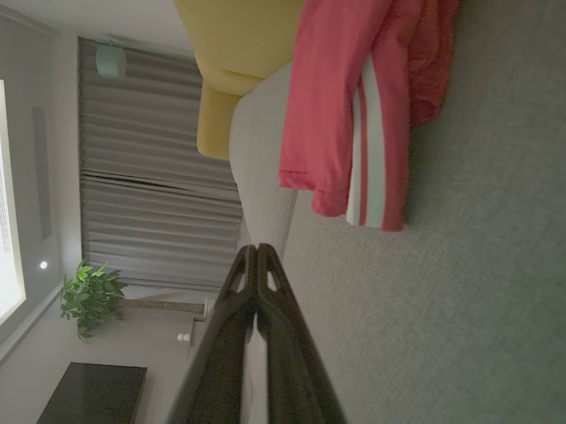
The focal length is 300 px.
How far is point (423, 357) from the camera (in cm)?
15.5
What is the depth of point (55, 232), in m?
3.714
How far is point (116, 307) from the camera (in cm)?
350.6
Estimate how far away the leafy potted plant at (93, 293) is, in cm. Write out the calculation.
True size ≈ 74.0 cm
Edge pixels: (88, 337), (96, 270)
Size in the image = √((96 − 88)² + (337 − 270)²) = 67 px
Distance = focal length × true size / size in the image = 300 × 74.0 / 67 = 331.3 cm
